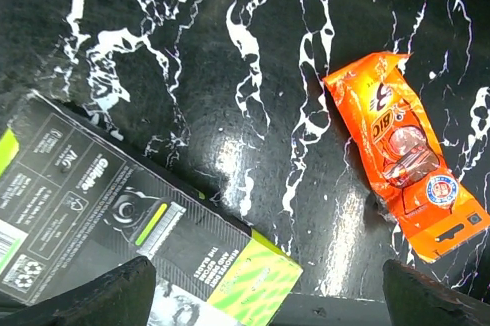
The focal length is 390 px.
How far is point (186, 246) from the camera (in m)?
0.23
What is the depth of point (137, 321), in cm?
12.9
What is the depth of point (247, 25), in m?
0.26
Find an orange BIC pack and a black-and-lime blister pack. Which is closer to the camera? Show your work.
Orange BIC pack: at (438, 214), depth ≈ 30.9 cm
Black-and-lime blister pack: at (60, 204), depth ≈ 19.8 cm
Comparison: 19.8 < 30.9
Answer: black-and-lime blister pack
